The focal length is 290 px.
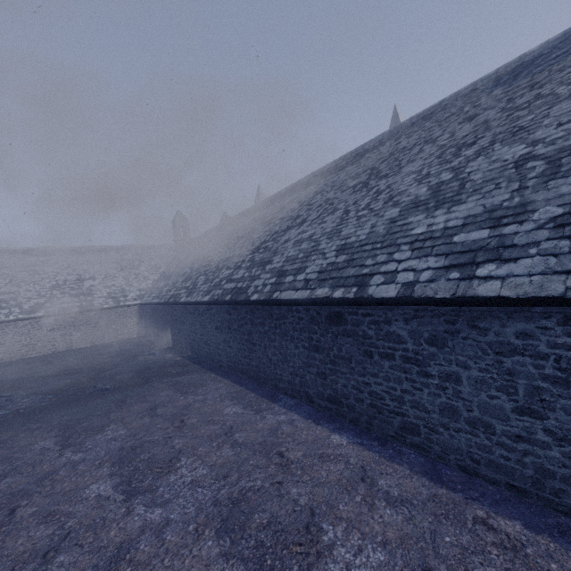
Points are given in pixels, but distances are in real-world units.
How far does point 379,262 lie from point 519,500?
4.24 m

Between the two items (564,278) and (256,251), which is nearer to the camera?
(564,278)

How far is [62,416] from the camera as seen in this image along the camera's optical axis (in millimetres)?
8945

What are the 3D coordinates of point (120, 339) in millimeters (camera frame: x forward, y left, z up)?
(24312, 14018, -4597)

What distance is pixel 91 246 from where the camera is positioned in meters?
28.8

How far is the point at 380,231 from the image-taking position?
6848 mm

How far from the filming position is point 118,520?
4453mm

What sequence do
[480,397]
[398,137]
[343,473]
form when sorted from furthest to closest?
[398,137] > [343,473] > [480,397]

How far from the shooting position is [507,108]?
689 cm

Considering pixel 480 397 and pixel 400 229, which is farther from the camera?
pixel 400 229

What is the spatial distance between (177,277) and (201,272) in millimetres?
4733

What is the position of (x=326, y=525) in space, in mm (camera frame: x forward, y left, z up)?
(3938, -572, -3304)

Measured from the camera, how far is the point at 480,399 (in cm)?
428

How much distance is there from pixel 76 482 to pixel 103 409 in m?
4.01

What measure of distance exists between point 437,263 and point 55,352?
2634 centimetres

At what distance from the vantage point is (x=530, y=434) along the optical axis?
384 centimetres

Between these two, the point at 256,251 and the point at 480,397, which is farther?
the point at 256,251

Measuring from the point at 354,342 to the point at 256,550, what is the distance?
12.4 feet

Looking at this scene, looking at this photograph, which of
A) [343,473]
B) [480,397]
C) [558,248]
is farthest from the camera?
[343,473]

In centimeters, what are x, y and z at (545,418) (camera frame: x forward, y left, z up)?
(369, -336, -172)

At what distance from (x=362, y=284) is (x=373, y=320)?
0.78 m

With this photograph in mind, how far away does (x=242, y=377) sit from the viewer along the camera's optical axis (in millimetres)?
10594

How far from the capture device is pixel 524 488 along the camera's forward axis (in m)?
3.96
